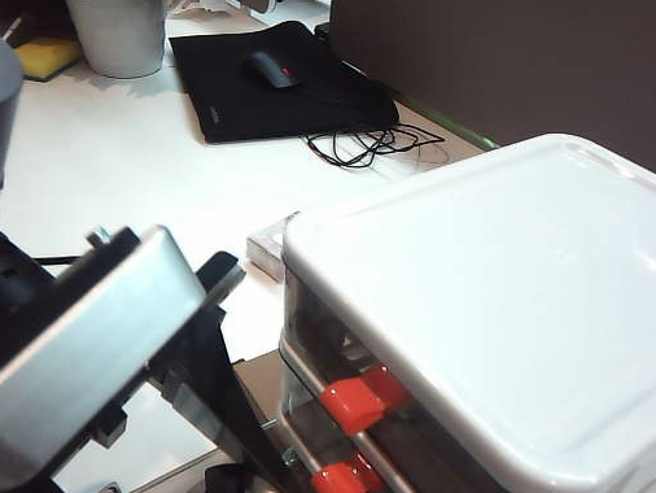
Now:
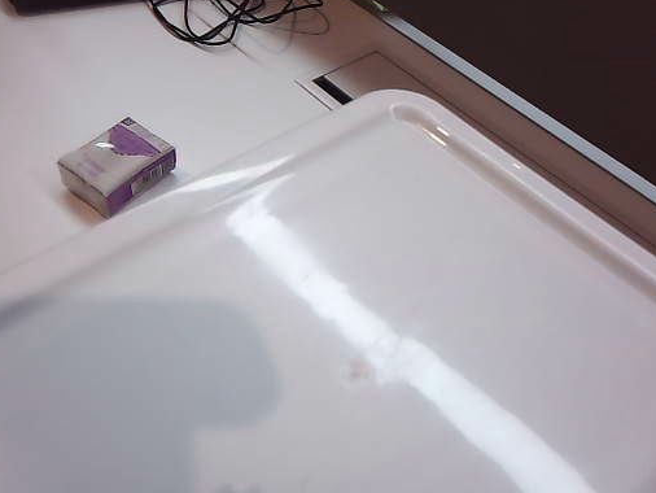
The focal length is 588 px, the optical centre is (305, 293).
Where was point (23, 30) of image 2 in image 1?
[212, 154]
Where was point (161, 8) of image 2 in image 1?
[315, 142]
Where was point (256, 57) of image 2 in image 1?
[389, 177]
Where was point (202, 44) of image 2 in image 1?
[347, 167]
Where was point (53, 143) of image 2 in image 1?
[236, 229]
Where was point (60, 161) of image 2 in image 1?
[249, 237]
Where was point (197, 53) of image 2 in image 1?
[343, 174]
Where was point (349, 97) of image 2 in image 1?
hidden
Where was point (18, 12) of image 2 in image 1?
[208, 142]
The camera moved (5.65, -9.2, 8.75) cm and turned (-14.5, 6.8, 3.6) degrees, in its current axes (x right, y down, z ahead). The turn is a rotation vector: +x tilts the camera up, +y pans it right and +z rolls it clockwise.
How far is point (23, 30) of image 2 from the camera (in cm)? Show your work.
Same point in image 1: (212, 154)
Lens distortion: small
Without the rotation = (212, 154) rotated by (14.5, -6.8, -3.6) degrees = (110, -14)
Shift in x = 110 - 23 = 87 px
Pixels from centre = 110 - 305 = -195 px
Depth = (focal length · move right - pixels from centre · move ahead) / shift = (588 · 5.65 - (-195) · 8.75) / 87 = (3322.2 - (-1706.25)) / 87 = 5028.45 / 87 = 57.8 cm
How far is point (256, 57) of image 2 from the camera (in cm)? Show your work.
Same point in image 1: (389, 177)
Lens distortion: small
Without the rotation = (389, 177) rotated by (14.5, -6.8, -3.6) degrees = (310, 9)
Shift in x = 310 - 256 = 54 px
Pixels from centre = 310 - 305 = 5 px
Depth = (focal length · move right - pixels from centre · move ahead) / shift = (588 · 5.65 - 5 · 8.75) / 54 = (3322.2 - 43.75) / 54 = 3278.45 / 54 = 60.7 cm
